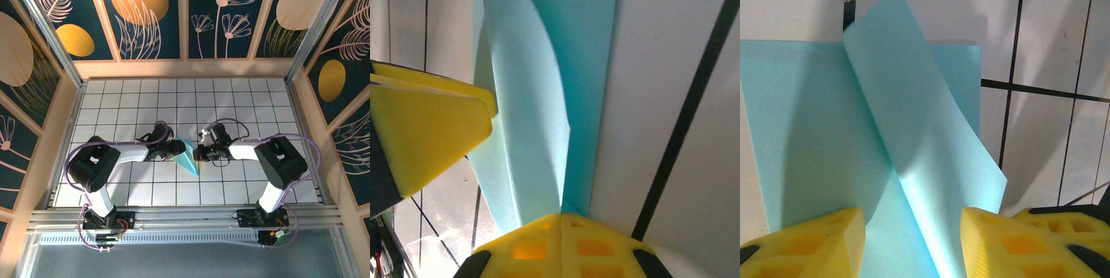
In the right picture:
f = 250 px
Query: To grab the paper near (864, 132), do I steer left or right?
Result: left
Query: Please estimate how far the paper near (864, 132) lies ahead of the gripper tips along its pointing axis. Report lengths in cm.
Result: 1.1
